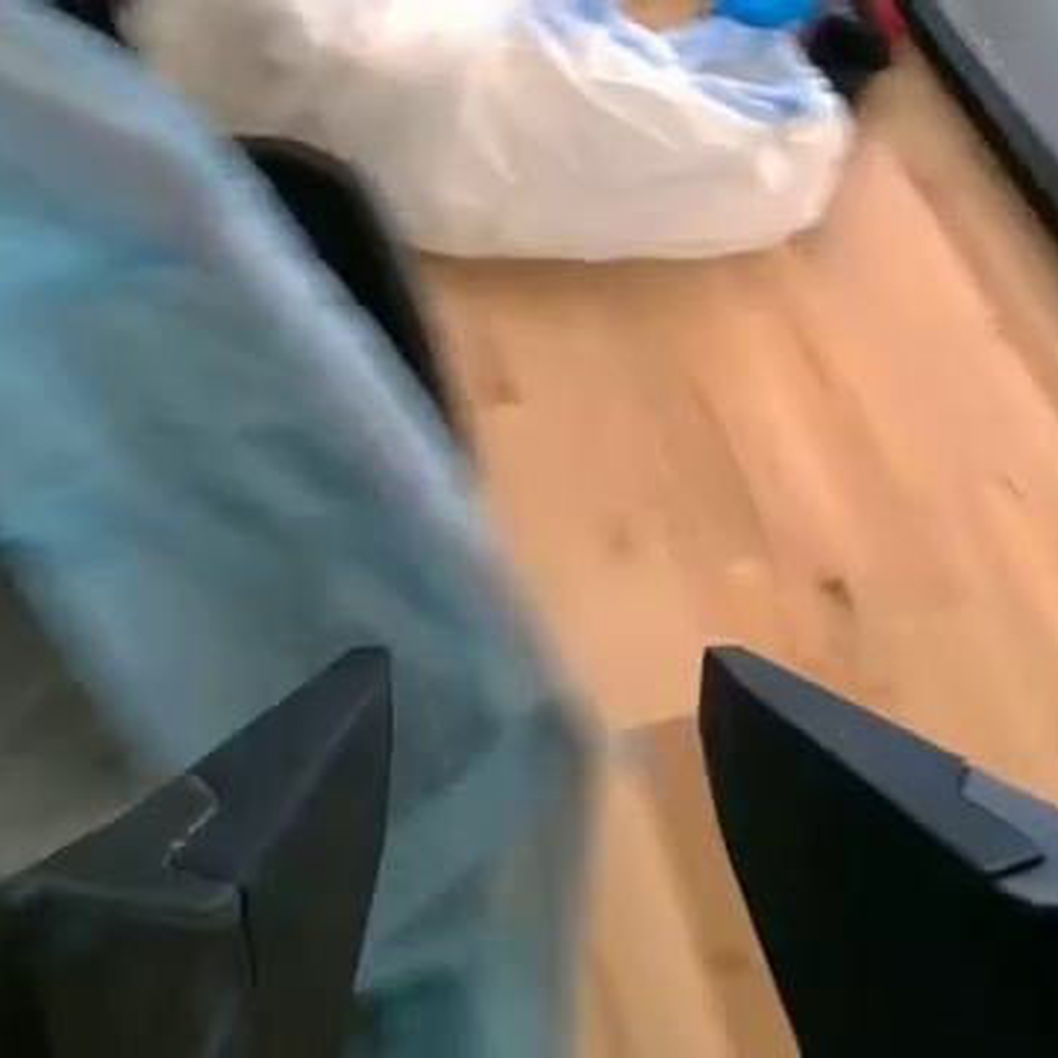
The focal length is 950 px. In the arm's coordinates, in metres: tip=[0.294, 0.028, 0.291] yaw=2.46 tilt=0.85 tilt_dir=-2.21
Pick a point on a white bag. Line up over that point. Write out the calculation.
White bag: pixel (562, 133)
Going straight down, the gripper lands at: (536, 934)
Offset right in the picture ~ 0.025 m
Offset up in the picture ~ 0.369 m
Picture right, in the arm's axes = (cos(yaw), sin(yaw)) = (cos(2.46), sin(2.46)) = (-0.777, 0.630)
Picture up, in the arm's axes = (-sin(yaw), cos(yaw)) = (-0.630, -0.777)
Move = offset right * picture right + offset up * picture up = 0.025 * (-0.777, 0.630) + 0.369 * (-0.630, -0.777) = (-0.252, -0.271) m
New position = tip + move = (0.294, 0.028) + (-0.252, -0.271) = (0.042, -0.243) m
Length of the move = sqrt((-0.252)**2 + (-0.271)**2) = 0.370 m
Lined up to begin with (within 0.02 m)? 0.370 >= 0.02, so no
